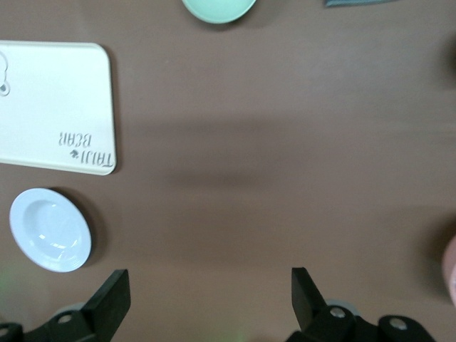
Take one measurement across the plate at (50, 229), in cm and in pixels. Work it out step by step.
True size ≈ 21.9 cm
Edges: (17, 197), (83, 263)
Apparent size = sqrt((83 - 17)^2 + (263 - 197)^2) = 93 px
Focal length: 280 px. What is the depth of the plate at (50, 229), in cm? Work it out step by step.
Distance = focal length * true size / apparent size = 280 * 21.9 / 93 = 65.9 cm
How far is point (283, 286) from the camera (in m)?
0.592
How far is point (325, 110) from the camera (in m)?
0.479
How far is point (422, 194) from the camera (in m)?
0.481
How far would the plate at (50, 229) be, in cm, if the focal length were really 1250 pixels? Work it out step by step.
Distance = focal length * true size / apparent size = 1250 * 21.9 / 93 = 294.4 cm
